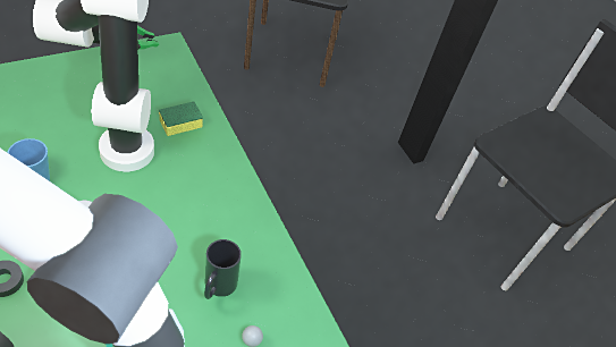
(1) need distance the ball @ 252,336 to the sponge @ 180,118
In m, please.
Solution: around 0.58 m
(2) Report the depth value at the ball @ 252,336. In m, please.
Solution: around 1.10 m
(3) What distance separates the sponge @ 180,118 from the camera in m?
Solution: around 1.43 m
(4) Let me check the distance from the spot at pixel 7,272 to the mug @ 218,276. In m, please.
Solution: around 0.42 m
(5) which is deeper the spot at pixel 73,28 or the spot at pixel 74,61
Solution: the spot at pixel 74,61
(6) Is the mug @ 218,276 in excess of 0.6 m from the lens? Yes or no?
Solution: yes
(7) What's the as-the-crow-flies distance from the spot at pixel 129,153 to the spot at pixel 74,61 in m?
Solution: around 0.39 m
